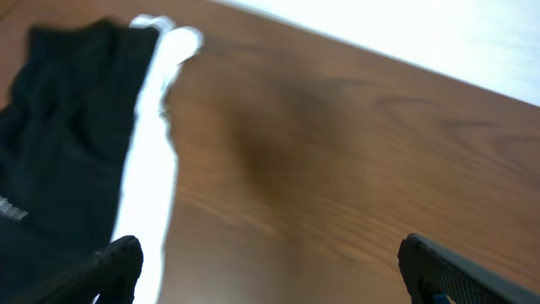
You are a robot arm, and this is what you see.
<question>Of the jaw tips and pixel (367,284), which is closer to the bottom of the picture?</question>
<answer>Pixel (367,284) is closer to the bottom edge than the jaw tips.</answer>
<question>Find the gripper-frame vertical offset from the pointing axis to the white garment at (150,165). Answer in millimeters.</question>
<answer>It's 102 mm down.</answer>
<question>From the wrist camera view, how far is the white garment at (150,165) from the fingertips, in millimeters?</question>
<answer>That's about 308 mm.</answer>
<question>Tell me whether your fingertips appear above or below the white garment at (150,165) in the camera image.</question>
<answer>In the camera image, the fingertips are below the white garment at (150,165).</answer>
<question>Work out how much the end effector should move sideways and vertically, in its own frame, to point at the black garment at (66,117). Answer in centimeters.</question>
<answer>Move 27.0 cm left and 4.4 cm down.</answer>
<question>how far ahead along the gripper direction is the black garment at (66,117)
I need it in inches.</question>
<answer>Roughly 10.6 in ahead of the tips.</answer>
